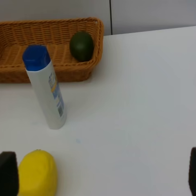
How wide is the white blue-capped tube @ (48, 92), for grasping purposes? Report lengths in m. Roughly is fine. 0.04 m.
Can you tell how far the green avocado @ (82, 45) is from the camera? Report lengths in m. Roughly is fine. 0.56 m.
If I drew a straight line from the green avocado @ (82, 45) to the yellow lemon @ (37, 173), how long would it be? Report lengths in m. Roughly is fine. 0.31 m.
